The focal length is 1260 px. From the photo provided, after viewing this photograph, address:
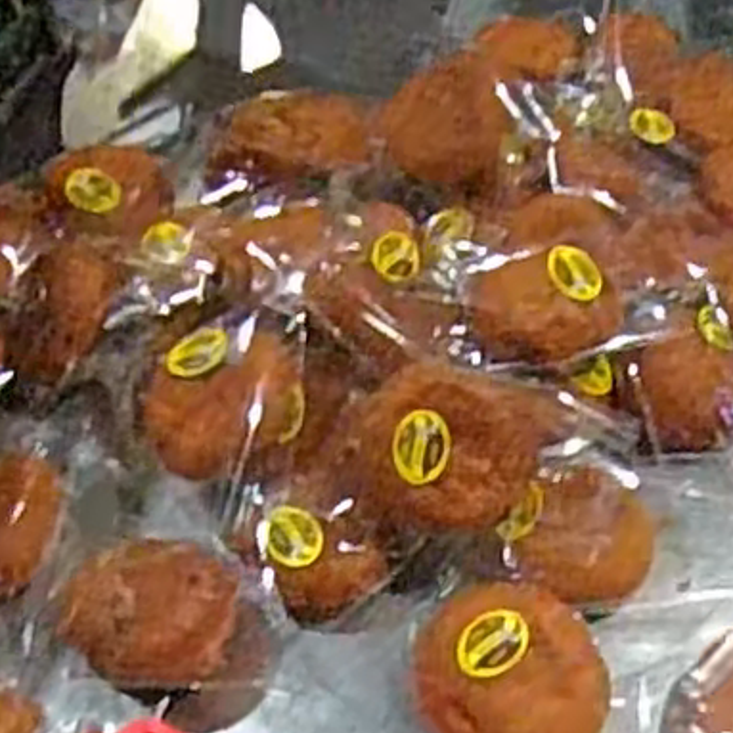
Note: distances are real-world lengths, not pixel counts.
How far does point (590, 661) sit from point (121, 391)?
0.354 m

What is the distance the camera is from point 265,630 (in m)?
0.728

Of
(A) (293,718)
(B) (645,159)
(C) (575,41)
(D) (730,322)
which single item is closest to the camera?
(A) (293,718)

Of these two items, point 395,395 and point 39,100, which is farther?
point 39,100

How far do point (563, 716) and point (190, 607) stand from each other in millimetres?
219

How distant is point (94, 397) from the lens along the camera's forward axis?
83.4 centimetres

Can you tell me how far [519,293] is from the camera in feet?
2.475

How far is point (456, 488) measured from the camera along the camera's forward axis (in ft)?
2.293

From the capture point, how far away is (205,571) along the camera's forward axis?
728mm

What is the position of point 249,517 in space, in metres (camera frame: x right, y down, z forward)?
(-0.068, 0.089, 0.741)

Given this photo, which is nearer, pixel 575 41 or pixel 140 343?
pixel 140 343

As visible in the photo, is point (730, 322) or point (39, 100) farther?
point (39, 100)

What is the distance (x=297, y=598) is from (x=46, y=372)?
24.1cm

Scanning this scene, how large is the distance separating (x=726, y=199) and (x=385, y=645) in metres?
0.410

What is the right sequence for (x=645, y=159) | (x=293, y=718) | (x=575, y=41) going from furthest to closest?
(x=575, y=41) → (x=645, y=159) → (x=293, y=718)

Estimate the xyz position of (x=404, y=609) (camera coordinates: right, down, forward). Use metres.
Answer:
(0.022, 0.140, 0.725)

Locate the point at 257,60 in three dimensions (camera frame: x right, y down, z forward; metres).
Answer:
(-0.099, -0.280, 1.163)

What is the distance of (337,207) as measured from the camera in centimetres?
87.5

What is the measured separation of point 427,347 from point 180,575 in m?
0.193

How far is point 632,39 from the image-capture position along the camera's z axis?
1011 mm

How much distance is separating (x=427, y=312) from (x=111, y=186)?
0.297 meters

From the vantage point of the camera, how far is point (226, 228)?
33.69 inches

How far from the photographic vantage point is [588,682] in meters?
0.665
